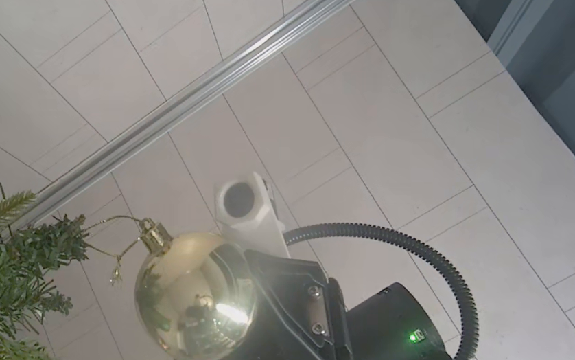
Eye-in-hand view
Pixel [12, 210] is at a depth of 8.4 inches.
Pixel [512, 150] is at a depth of 31.8 inches.
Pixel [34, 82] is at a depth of 24.1 inches.
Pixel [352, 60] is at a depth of 33.9 inches.
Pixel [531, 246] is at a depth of 30.3 inches.
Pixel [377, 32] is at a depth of 34.4 inches.
